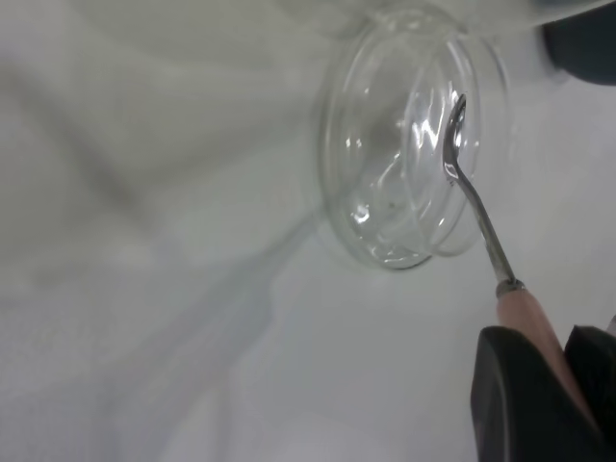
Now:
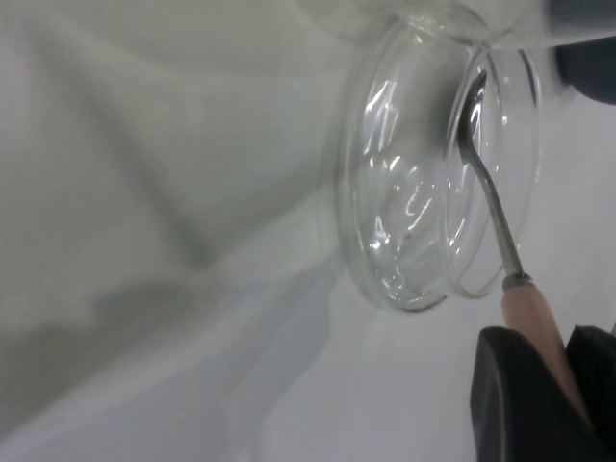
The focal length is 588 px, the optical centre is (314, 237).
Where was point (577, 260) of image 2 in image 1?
[578, 233]
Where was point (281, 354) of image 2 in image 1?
[273, 295]
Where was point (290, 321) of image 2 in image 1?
[281, 269]
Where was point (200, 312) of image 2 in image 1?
[204, 255]
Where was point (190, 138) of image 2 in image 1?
[192, 117]
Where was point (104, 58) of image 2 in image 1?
[125, 57]
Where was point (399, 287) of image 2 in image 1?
[383, 247]
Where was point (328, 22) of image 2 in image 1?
[310, 22]
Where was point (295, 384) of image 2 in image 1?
[287, 321]
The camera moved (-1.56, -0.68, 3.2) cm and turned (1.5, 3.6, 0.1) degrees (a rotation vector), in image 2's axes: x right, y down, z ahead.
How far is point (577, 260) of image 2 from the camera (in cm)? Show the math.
Match in image 1: (578, 233)
Lens distortion: small
With the camera's turn undone = (578, 233) rotated by (-1.5, -3.6, -0.1) degrees = (535, 248)
Disparity in x = 535 - 577 = -42 px
Pixels from centre = 535 - 314 = 221 px
Depth = (focal length * move right - pixels from centre * move ahead) / disparity = (588 * (-1.56) - 221 * 3.2) / (-42) = (-917.28 - 707.2) / (-42) = -1624.48 / (-42) = 38.7 cm
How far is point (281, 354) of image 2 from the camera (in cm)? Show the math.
Match in image 1: (273, 295)
Lens distortion: small
With the camera's turn undone = (273, 295) rotated by (-1.5, -3.6, -0.1) degrees = (236, 311)
Disparity in x = 236 - 281 = -45 px
Pixels from centre = 236 - 314 = -78 px
Depth = (focal length * move right - pixels from centre * move ahead) / disparity = (588 * (-1.56) - (-78) * 3.2) / (-45) = (-917.28 - (-249.6)) / (-45) = -667.68 / (-45) = 14.8 cm
